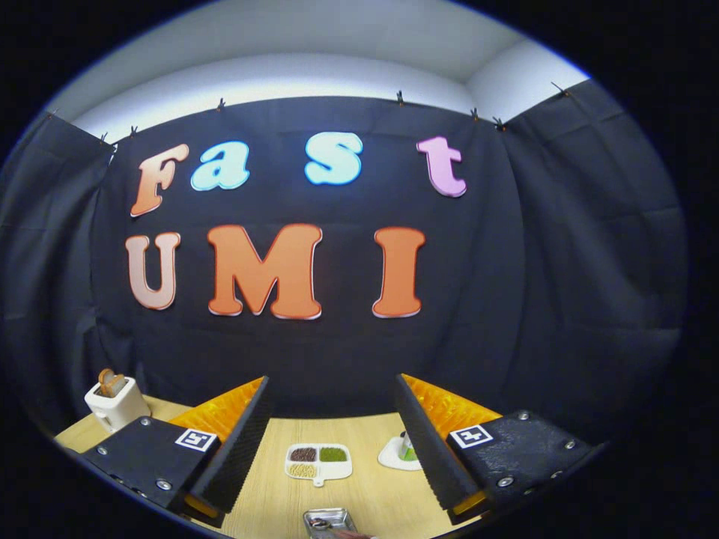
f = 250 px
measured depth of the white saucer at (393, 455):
423 millimeters
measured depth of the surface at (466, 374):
776 millimeters
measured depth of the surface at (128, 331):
619 millimeters
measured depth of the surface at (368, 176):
739 millimeters
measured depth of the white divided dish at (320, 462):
387 millimeters
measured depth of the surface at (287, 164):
700 millimeters
